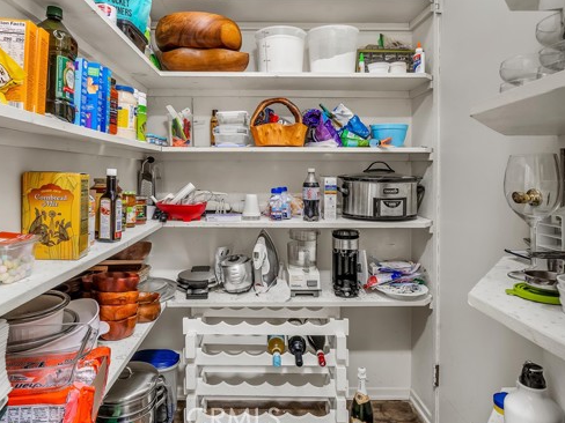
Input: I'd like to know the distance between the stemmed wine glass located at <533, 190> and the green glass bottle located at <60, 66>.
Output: roughly 114.6 cm
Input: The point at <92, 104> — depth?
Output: roughly 121.1 cm
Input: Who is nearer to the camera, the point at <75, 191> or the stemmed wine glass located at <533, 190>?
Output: the stemmed wine glass located at <533, 190>
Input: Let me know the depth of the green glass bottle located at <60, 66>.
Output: roughly 102.6 cm
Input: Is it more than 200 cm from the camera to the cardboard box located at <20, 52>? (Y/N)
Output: N
